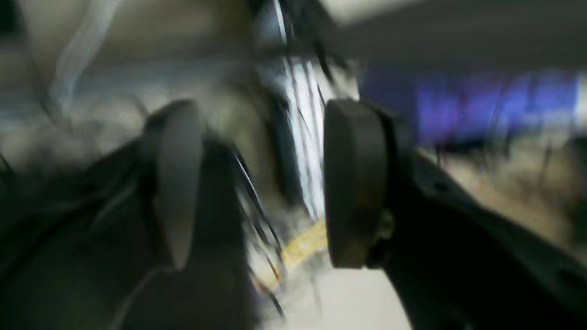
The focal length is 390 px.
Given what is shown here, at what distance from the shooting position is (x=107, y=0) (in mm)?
281

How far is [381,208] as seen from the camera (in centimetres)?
8.9

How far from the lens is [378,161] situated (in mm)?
88

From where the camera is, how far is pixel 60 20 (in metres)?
0.278
